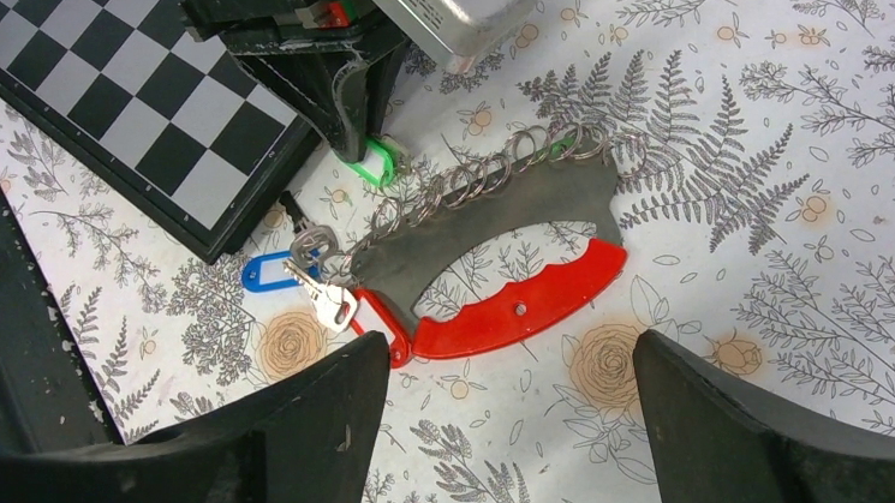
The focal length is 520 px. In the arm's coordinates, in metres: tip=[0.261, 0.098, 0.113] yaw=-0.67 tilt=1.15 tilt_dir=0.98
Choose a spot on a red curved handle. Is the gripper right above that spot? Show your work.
Red curved handle: pixel (518, 306)
Spot straight below the gripper: (553, 374)
Gap right in the image ≈ -0.017 m
Gap up in the image ≈ 0.034 m
Image right, in the arm's axes = (cos(yaw), sin(yaw)) = (cos(-0.67), sin(-0.67)) = (0.784, -0.621)
Image up, in the arm's axes = (-sin(yaw), cos(yaw)) = (0.621, 0.784)
Move = gap right × image right + gap up × image up = -0.017 × (0.784, -0.621) + 0.034 × (0.621, 0.784) = (0.008, 0.037) m
Target = tip + move = (0.261, 0.098) + (0.008, 0.037) = (0.269, 0.135) m
Length of the move = √(0.008² + 0.037²) = 0.038 m
Lined up (within 0.02 m)? 0.038 ≥ 0.02, so no
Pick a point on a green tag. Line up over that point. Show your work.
Green tag: pixel (382, 163)
Spot straight below the gripper: (553, 374)
Gap right in the image ≈ -0.090 m
Gap up in the image ≈ 0.115 m
Image right, in the arm's axes = (cos(yaw), sin(yaw)) = (cos(-0.67), sin(-0.67)) = (0.784, -0.621)
Image up, in the arm's axes = (-sin(yaw), cos(yaw)) = (0.621, 0.784)
Move = gap right × image right + gap up × image up = -0.090 × (0.784, -0.621) + 0.115 × (0.621, 0.784) = (0.001, 0.146) m
Target = tip + move = (0.261, 0.098) + (0.001, 0.146) = (0.262, 0.244) m
Length of the move = √(0.001² + 0.146²) = 0.146 m
Lined up already (within 0.02 m)? 0.146 ≥ 0.02, so no
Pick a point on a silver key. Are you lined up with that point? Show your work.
Silver key: pixel (328, 301)
Spot straight below the gripper: (553, 374)
Gap right in the image ≈ -0.120 m
Gap up in the image ≈ 0.040 m
Image right, in the arm's axes = (cos(yaw), sin(yaw)) = (cos(-0.67), sin(-0.67)) = (0.784, -0.621)
Image up, in the arm's axes = (-sin(yaw), cos(yaw)) = (0.621, 0.784)
Move = gap right × image right + gap up × image up = -0.120 × (0.784, -0.621) + 0.040 × (0.621, 0.784) = (-0.069, 0.106) m
Target = tip + move = (0.261, 0.098) + (-0.069, 0.106) = (0.192, 0.204) m
Length of the move = √((-0.069)² + 0.106²) = 0.126 m
Lined up (within 0.02 m)? 0.126 ≥ 0.02, so no
